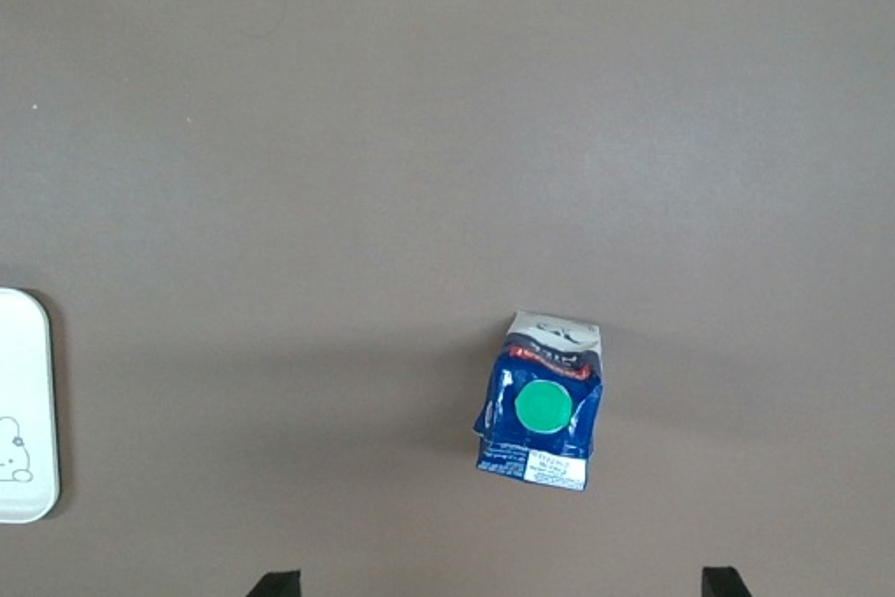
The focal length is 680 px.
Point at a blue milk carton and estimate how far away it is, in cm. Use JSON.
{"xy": [533, 426], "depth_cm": 41.3}
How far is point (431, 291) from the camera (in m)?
0.61
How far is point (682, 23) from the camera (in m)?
0.58
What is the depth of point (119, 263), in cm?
60.8
